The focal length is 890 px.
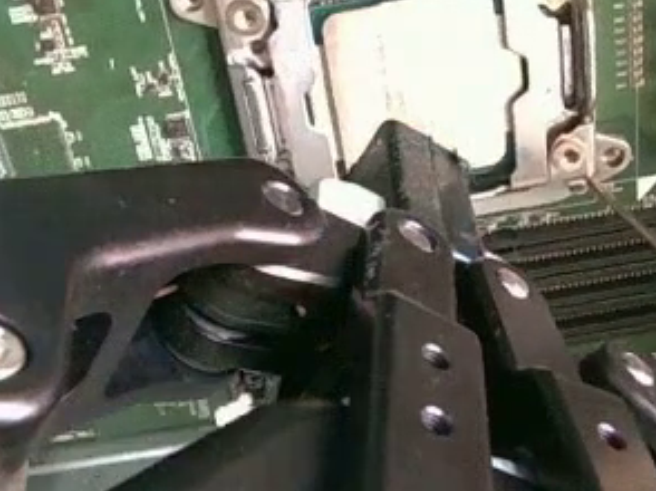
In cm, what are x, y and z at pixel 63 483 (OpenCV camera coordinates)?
(-7.5, 6.7, 25.3)

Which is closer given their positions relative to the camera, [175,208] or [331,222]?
[175,208]

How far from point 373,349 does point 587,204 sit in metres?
0.154

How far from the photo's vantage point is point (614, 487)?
0.085 meters

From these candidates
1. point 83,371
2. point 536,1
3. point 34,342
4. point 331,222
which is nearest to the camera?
point 34,342

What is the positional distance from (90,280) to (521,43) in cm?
14.2

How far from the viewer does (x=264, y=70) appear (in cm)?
20.6

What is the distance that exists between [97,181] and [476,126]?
0.130 m

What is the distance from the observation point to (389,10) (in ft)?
0.641

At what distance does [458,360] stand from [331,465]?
0.068ft

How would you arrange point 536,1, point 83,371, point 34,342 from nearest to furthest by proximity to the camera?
point 34,342 < point 83,371 < point 536,1

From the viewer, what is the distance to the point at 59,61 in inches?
8.18

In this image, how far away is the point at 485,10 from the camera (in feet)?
0.644

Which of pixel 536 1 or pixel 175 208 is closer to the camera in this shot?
pixel 175 208

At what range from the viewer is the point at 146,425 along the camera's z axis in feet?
0.855

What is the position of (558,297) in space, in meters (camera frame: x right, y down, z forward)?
(0.064, 0.014, 0.242)

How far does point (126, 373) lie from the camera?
0.104 metres

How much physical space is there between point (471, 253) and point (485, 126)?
81 millimetres

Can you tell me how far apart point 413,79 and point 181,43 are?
55mm

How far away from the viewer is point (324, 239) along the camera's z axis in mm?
119

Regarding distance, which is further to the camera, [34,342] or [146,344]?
[146,344]

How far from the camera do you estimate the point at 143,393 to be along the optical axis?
0.345ft

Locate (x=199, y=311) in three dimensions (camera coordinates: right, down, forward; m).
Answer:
(-0.016, 0.008, 0.109)
